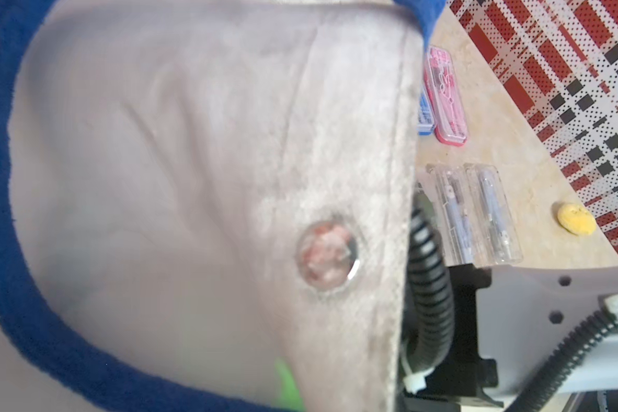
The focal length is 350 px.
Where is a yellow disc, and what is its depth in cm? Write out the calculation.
Location: (575, 217)
Opposite edges: (561, 205), (590, 233)
Size in the image = sqrt((590 - 561)^2 + (233 - 205)^2) = 40 px
True size: about 6.3 cm
Distance = focal length * true size / size in the image = 350 * 6.3 / 40 = 55.1 cm
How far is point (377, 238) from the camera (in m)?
0.07
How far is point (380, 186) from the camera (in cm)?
7.1
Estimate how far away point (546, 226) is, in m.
0.55
